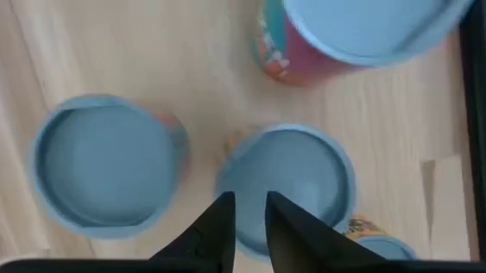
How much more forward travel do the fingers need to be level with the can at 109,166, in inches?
1.3 inches
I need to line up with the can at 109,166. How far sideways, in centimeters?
left 6.8 centimeters
